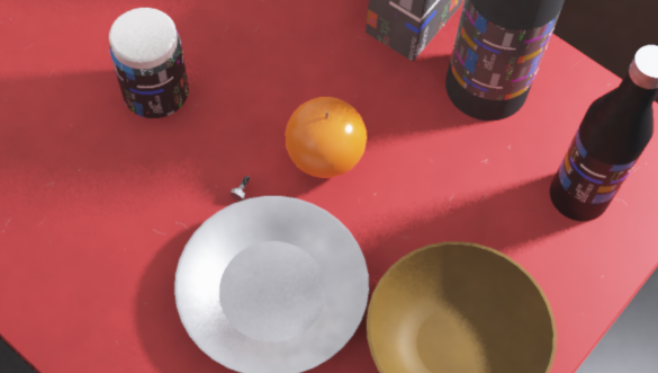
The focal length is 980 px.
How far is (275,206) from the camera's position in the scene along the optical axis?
948 millimetres

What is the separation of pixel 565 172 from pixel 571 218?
61 millimetres

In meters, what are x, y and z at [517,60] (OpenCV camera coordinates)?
(0.178, -0.118, 0.928)

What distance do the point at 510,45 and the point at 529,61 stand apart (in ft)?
0.13

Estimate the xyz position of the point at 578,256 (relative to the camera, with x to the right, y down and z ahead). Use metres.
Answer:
(0.242, 0.068, 0.955)

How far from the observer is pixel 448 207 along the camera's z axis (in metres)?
0.98

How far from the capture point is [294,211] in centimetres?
94.8

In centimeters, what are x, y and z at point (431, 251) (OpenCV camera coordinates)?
(9.4, 6.0, 90.6)

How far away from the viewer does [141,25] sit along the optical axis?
0.94 metres

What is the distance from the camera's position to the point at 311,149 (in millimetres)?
932

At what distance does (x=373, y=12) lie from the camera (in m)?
1.03

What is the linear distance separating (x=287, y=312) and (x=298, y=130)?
0.17 m

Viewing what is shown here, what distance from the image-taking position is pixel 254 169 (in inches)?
38.95

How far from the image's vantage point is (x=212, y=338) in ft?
2.92

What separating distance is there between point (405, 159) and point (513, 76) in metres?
0.14

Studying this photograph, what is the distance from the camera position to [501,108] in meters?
1.00
